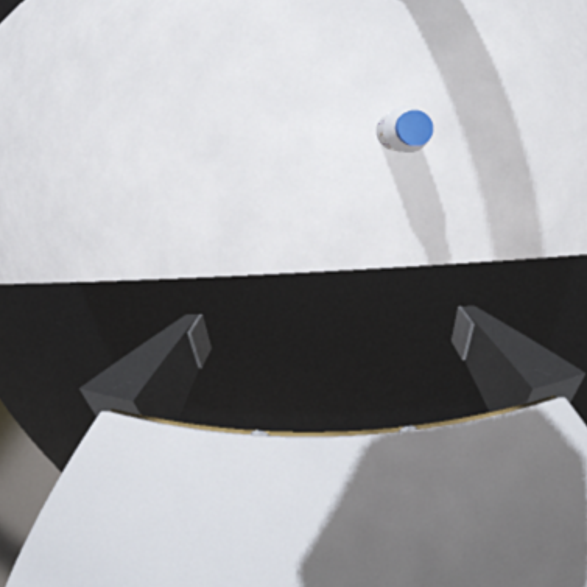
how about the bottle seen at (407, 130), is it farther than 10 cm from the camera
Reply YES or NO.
YES.

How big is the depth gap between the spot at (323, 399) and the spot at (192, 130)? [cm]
104.2

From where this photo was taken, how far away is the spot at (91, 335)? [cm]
140.9

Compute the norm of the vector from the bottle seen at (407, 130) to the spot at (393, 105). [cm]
9.6

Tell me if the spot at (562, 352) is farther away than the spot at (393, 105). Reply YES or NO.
YES.

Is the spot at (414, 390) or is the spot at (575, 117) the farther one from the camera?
spot at (414, 390)

